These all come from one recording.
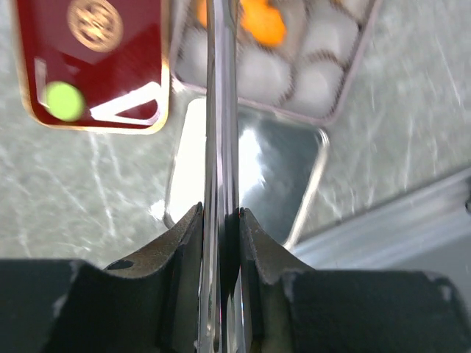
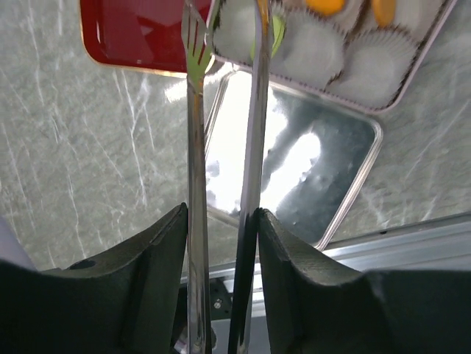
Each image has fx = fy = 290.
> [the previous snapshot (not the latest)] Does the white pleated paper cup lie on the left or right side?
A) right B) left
A)
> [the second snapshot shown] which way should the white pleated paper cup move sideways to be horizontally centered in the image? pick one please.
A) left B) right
A)
